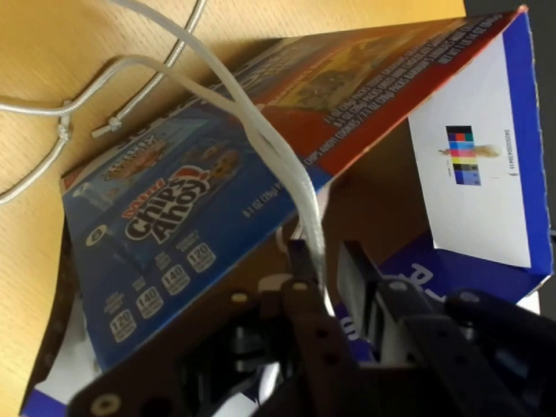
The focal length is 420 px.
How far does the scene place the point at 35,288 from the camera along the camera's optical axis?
1.201ft

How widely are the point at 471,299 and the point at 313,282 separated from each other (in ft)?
0.146

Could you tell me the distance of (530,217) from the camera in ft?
0.830

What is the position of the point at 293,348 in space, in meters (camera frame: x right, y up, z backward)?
(0.004, -0.032, -0.098)

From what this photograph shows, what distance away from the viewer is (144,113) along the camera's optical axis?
35.3cm

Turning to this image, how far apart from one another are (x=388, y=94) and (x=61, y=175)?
0.899 ft

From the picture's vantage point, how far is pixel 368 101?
19.5 cm

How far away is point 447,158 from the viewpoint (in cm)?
26.8

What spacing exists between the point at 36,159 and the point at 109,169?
0.271 feet

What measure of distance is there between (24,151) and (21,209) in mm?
49

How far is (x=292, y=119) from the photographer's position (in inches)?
8.41

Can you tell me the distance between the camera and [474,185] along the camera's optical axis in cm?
26.5

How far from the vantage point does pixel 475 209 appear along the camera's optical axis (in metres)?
0.276

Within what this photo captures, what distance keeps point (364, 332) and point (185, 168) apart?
133mm

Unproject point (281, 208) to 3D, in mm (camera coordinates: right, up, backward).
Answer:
(1, 0, -160)

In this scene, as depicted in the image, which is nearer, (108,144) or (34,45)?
(34,45)

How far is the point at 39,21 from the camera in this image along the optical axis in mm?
297

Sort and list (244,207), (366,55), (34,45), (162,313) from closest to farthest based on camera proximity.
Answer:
1. (162,313)
2. (244,207)
3. (366,55)
4. (34,45)

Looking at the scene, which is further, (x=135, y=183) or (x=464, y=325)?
(x=135, y=183)

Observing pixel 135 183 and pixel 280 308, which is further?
pixel 135 183

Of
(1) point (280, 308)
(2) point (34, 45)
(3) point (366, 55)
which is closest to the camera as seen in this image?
(1) point (280, 308)

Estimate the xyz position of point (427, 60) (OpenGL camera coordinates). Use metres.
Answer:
(0.067, 0.067, -0.198)

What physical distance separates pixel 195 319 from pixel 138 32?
0.948 feet
